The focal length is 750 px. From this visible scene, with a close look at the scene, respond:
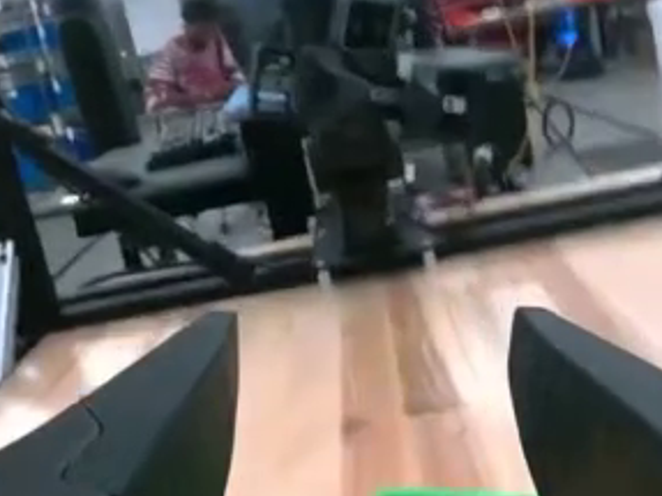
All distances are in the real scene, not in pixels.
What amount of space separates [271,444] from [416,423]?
0.097 metres

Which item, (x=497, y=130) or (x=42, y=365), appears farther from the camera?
(x=42, y=365)

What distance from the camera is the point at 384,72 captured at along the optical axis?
613 mm

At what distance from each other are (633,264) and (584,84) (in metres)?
3.863

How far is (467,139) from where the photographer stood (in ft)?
2.049

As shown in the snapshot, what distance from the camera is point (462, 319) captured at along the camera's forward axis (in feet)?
2.036

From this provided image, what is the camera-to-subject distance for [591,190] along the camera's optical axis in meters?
0.797

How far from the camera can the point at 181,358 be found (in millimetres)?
87

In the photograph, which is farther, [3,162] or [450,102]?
[3,162]

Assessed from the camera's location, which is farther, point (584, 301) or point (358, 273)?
point (358, 273)

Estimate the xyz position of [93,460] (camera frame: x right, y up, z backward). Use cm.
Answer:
(-2.0, -1.8, -6.3)

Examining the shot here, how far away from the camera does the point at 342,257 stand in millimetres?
760

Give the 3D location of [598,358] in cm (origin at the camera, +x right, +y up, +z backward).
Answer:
(3.1, -1.3, -8.8)

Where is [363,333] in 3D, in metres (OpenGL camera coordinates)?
(0.027, -0.071, -0.638)

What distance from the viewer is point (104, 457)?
0.063m

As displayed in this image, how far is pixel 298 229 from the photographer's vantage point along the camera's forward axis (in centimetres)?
117.6

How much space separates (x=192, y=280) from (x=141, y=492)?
758 mm

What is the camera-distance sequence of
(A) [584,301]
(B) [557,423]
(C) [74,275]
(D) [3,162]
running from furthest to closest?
(C) [74,275], (D) [3,162], (A) [584,301], (B) [557,423]

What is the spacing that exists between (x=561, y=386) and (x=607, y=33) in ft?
14.166

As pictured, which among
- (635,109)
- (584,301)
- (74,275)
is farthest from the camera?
(635,109)

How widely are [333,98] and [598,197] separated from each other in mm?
360

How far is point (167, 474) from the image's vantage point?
69mm
